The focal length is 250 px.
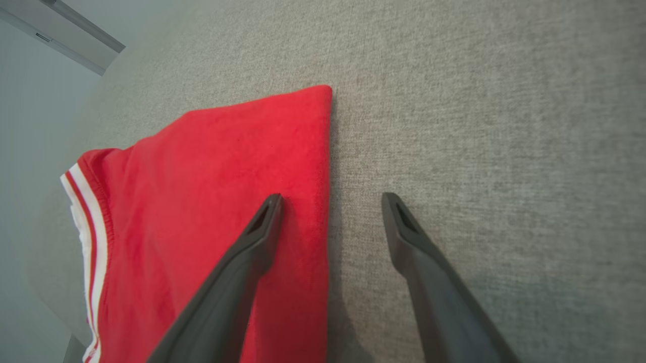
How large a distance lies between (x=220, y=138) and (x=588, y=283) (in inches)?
7.05

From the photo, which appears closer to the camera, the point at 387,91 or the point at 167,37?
the point at 387,91

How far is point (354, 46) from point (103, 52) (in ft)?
3.23

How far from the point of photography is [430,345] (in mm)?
60

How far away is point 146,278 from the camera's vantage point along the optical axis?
0.15 meters

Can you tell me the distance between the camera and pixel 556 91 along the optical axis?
0.289 ft

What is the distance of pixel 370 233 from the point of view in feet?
0.35

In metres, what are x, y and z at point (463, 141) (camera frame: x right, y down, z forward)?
(0.056, -0.016, 0.100)

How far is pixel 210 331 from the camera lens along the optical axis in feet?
0.18

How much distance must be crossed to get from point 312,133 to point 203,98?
123 mm

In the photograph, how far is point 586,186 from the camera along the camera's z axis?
0.255 ft

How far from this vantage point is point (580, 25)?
0.09m

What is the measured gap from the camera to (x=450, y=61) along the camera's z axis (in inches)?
4.35

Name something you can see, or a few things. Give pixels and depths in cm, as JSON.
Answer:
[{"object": "red cloth", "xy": [212, 191], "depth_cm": 14.5}]

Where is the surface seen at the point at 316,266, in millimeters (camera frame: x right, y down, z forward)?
(-3, 38, 109)

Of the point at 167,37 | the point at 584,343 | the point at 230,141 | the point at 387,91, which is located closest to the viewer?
the point at 584,343

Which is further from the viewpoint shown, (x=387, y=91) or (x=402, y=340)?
(x=387, y=91)

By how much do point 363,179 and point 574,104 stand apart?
82mm
